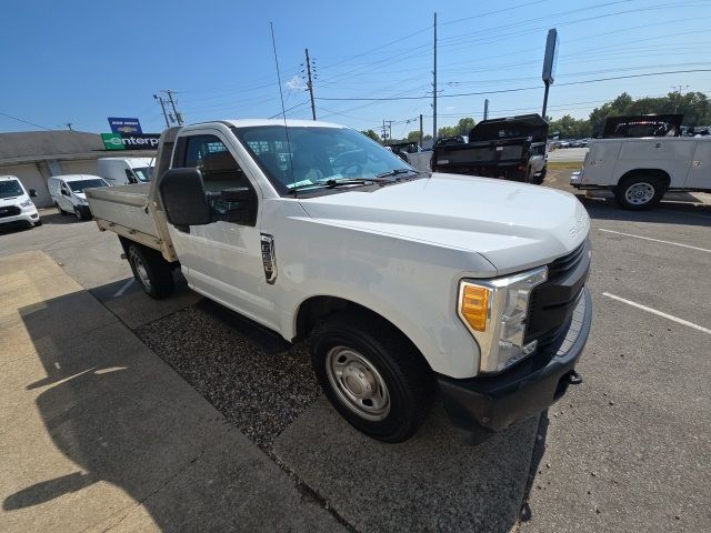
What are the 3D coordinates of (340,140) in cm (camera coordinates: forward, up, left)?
(305, 112, 13)

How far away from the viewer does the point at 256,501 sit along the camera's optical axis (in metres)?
1.89

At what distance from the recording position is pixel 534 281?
60.2 inches

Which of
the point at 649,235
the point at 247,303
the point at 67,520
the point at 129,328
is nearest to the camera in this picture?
the point at 67,520

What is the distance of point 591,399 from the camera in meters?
2.49

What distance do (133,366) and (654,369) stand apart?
4.55 meters

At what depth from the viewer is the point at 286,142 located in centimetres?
257

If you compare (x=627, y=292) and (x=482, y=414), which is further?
(x=627, y=292)

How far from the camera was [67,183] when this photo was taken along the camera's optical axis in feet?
48.0

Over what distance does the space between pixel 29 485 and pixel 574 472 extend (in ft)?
10.6

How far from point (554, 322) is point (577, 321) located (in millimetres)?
491

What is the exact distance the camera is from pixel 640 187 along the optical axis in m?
8.54

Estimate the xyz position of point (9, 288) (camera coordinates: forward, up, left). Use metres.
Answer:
(6.17, -0.39, 6.22)

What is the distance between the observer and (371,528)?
173 centimetres

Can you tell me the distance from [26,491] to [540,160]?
454 inches

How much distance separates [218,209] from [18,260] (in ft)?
30.0

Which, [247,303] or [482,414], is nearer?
[482,414]

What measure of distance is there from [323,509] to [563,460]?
143 cm

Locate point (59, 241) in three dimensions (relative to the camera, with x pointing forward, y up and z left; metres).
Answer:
(10.18, 0.74, 8.79)

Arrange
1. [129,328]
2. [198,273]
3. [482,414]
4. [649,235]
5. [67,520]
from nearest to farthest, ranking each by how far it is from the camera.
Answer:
[482,414]
[67,520]
[198,273]
[129,328]
[649,235]

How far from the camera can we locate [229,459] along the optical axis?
216 centimetres

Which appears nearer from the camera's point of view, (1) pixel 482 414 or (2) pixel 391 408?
(1) pixel 482 414

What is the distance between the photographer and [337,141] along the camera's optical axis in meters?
3.00
